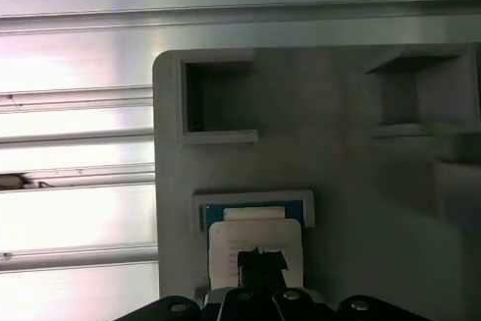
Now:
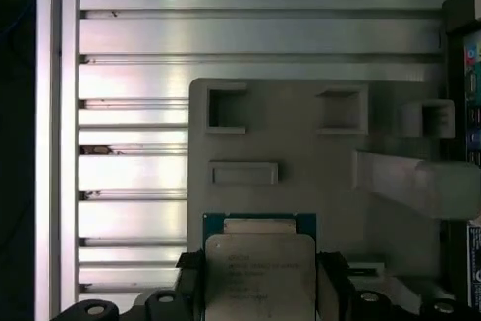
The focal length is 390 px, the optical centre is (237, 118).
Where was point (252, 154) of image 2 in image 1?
[267, 176]
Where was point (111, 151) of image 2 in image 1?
[27, 182]
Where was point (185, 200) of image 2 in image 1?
[156, 262]
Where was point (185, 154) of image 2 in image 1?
[152, 182]
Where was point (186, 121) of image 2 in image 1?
[149, 125]
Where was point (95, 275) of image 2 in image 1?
out of view
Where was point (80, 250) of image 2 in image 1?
out of view
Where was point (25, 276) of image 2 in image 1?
out of view
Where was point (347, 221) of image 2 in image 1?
[430, 278]
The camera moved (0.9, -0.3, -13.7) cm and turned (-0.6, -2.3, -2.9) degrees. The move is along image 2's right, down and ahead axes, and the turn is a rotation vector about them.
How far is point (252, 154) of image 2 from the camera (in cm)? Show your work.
Match in image 1: (267, 176)
Lens distortion: small
Corrected for the turn = (267, 176) rotated by (0.6, 2.3, 2.9) degrees = (280, 174)
Disparity in x = 280 - 252 = 28 px
Pixels from centre = 280 - 237 = 43 px
Depth = (focal length * move right - pixels from centre * move ahead) / disparity = (390 * 0.9 - 43 * (-13.7)) / 28 = (351 - (-589.1)) / 28 = 940.1 / 28 = 33.6 cm
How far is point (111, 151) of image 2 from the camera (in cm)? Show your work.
Match in image 1: (27, 182)
Lens distortion: small
Corrected for the turn = (27, 182) rotated by (0.6, 2.3, 2.9) degrees = (44, 166)
Disparity in x = 44 - 111 = -67 px
Pixels from centre = 44 - 237 = -193 px
Depth = (focal length * move right - pixels from centre * move ahead) / disparity = (390 * 0.9 - (-193) * (-13.7)) / (-67) = (351 - 2644.1) / (-67) = -2293.1 / (-67) = 34.2 cm
